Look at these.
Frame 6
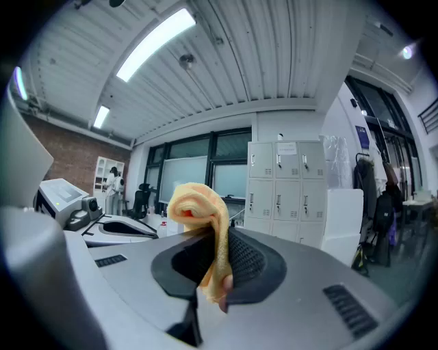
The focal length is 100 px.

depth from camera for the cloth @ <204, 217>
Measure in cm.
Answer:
Looks like 9 centimeters.
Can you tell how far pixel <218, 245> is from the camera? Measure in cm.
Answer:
It's 9 centimeters away.
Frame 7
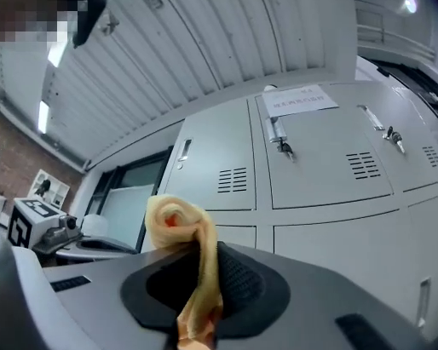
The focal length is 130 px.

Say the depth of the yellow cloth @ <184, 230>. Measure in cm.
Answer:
9 centimeters or so.
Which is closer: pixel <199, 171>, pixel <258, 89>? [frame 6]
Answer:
Should be pixel <258, 89>.
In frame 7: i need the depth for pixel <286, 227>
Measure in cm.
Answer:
21 centimeters.
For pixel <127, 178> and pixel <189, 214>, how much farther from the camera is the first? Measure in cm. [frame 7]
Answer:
Pixel <127, 178> is farther by 233 centimeters.
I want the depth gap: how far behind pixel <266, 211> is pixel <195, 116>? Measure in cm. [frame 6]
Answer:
121 centimeters more distance.
